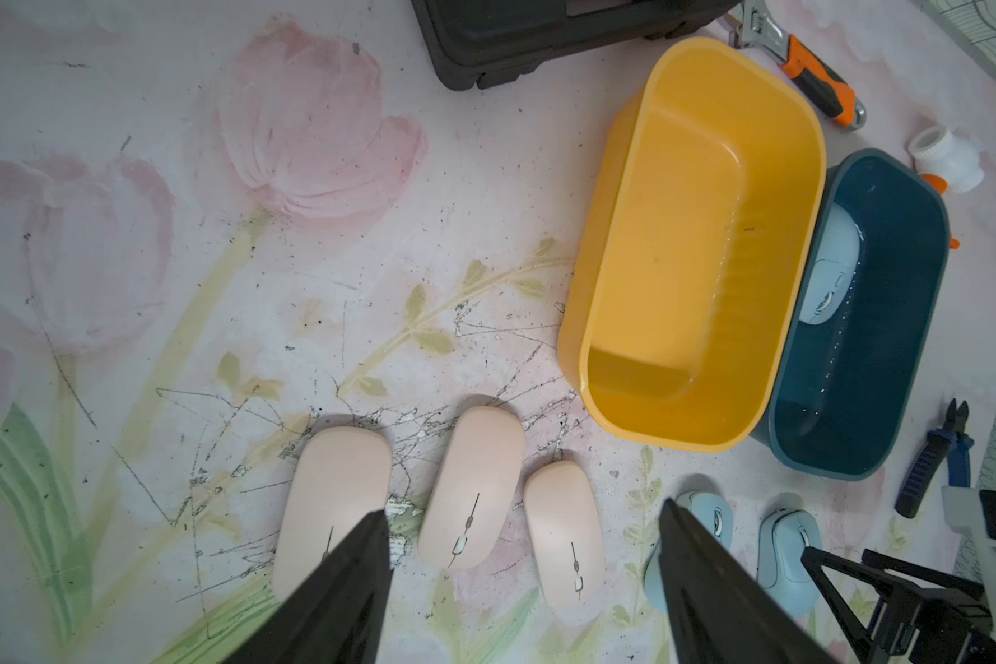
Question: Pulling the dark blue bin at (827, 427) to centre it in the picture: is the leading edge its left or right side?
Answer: left

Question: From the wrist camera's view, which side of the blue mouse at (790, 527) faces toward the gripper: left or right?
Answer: left

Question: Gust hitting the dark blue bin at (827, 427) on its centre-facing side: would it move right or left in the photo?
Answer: right

